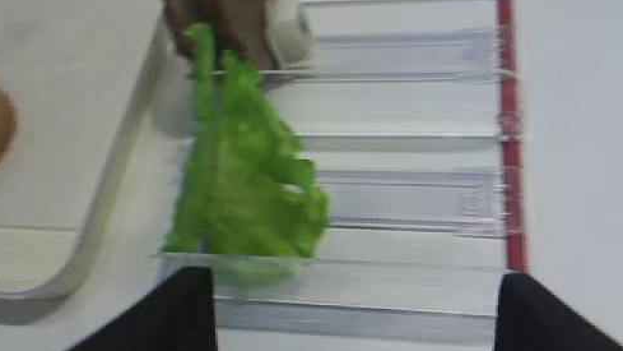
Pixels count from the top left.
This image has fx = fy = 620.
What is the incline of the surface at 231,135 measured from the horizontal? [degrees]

50 deg

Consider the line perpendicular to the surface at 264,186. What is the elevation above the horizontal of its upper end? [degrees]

24 deg

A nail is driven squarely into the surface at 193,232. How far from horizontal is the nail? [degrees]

6 deg

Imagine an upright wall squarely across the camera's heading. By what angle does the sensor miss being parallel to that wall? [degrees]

55 deg

